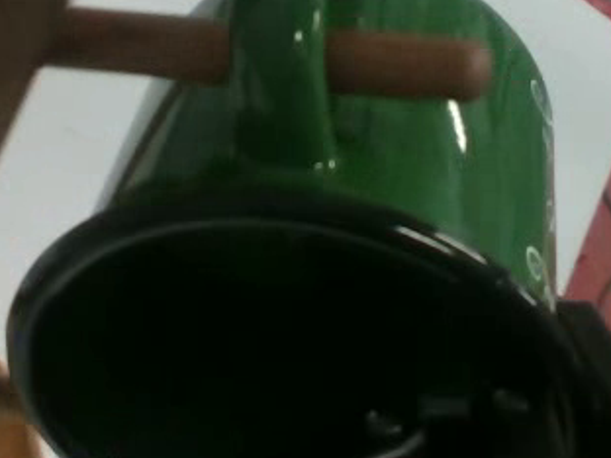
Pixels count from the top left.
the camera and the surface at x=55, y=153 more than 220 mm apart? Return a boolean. true
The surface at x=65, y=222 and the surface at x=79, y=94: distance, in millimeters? 63 mm
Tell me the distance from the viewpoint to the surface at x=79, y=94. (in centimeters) 51.2 cm
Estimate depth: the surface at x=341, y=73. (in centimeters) 15.9 cm
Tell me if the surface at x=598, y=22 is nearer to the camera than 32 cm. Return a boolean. false
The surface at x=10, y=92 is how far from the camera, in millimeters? 182 mm
